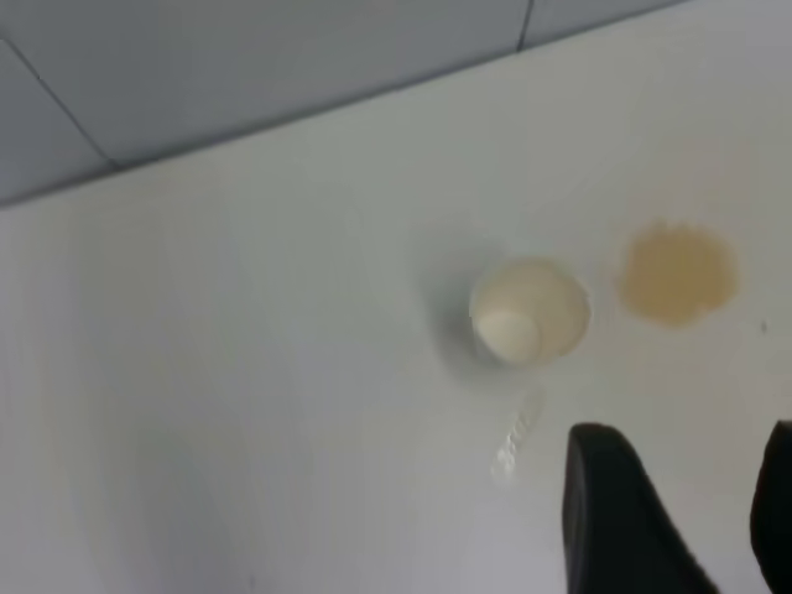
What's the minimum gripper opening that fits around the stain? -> 99 millimeters
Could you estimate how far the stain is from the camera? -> 683 millimeters
